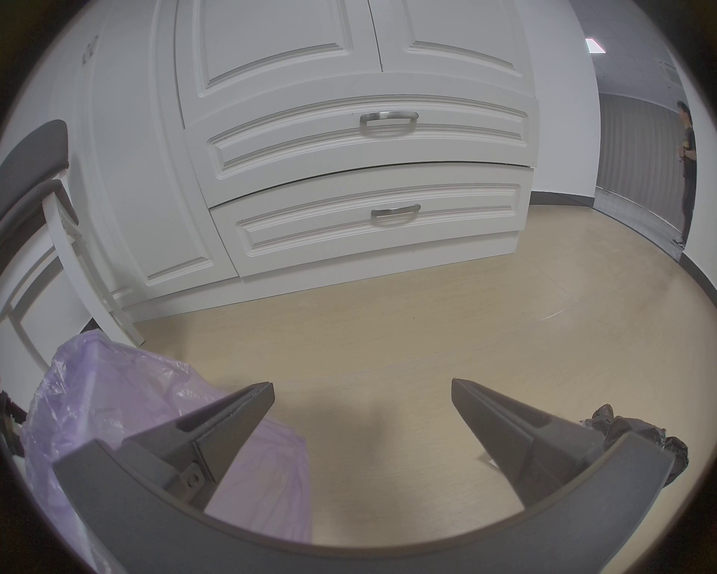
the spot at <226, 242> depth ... 0.387 m
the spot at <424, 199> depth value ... 0.386 m
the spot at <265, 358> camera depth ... 0.337 m
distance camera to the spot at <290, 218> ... 0.384 m
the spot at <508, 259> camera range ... 0.488 m
